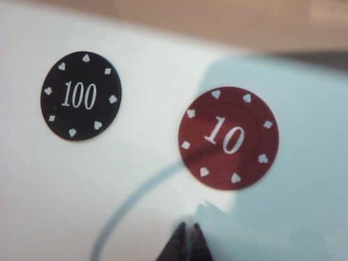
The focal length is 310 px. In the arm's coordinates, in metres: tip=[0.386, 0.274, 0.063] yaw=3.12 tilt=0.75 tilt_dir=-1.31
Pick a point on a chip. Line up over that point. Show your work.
Chip: at (228, 137)
Where the gripper would land: (208, 212)
Offset right in the picture ≈ 0.007 m
Offset up in the picture ≈ 0.028 m
Picture right, in the arm's axes = (cos(yaw), sin(yaw)) = (cos(3.12), sin(3.12)) = (-1.000, 0.022)
Picture up, in the arm's axes = (-sin(yaw), cos(yaw)) = (-0.022, -1.000)
Move = offset right × picture right + offset up × picture up = 0.007 × (-1.000, 0.022) + 0.028 × (-0.022, -1.000) = (-0.008, -0.028) m
Target = tip + move = (0.386, 0.274) + (-0.008, -0.028) = (0.378, 0.246) m
Length of the move = √((-0.008)² + (-0.028)²) = 0.029 m
Lined up already (within 0.02 m)? 0.029 ≥ 0.02, so no
